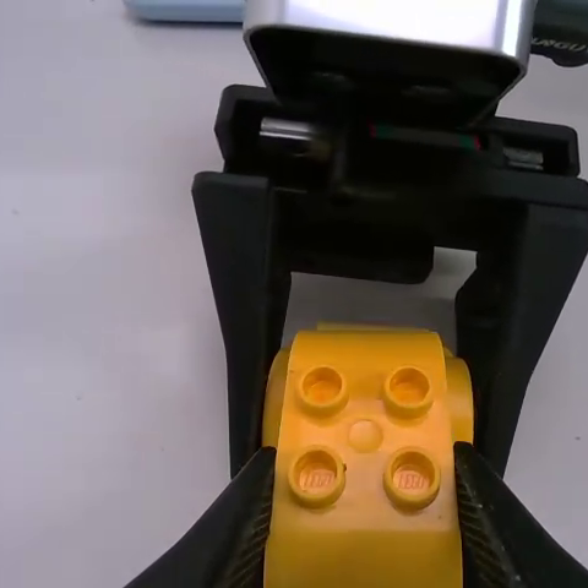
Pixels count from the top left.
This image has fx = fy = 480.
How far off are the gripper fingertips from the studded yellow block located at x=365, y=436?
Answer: From the fingertips, the distance to the studded yellow block located at x=365, y=436 comes to 13 mm.
